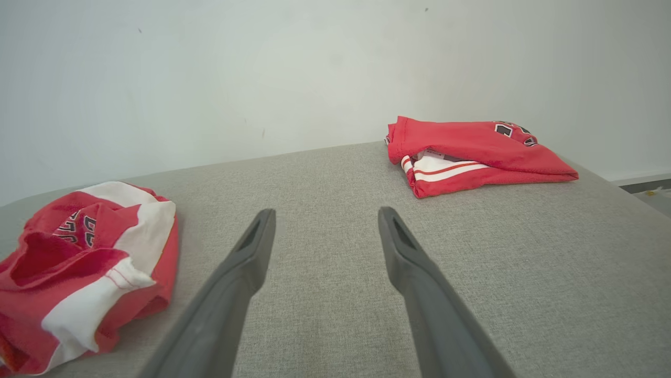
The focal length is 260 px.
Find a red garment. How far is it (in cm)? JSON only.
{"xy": [457, 156], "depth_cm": 30.8}
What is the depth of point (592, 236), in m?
0.22
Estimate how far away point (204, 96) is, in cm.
55.6
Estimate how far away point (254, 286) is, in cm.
8.5
